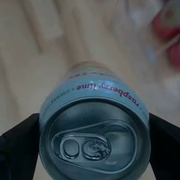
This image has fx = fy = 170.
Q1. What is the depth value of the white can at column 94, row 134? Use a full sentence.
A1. The distance from the camera to the white can at column 94, row 134 is 0.080 metres.

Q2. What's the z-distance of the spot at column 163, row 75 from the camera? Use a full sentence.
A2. The scene depth at the spot at column 163, row 75 is 0.373 metres.

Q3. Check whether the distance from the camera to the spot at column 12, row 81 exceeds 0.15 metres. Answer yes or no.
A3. yes

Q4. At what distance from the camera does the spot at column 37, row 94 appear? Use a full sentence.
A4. The depth of the spot at column 37, row 94 is 0.319 metres.

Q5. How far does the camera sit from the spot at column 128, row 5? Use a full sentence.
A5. From the viewpoint of this photo, the spot at column 128, row 5 is 0.392 metres away.

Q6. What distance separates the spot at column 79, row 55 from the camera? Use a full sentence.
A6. The camera sees the spot at column 79, row 55 at a depth of 0.349 metres.

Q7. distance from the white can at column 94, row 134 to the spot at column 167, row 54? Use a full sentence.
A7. Between the white can at column 94, row 134 and the spot at column 167, row 54, the distance is 0.357 metres.

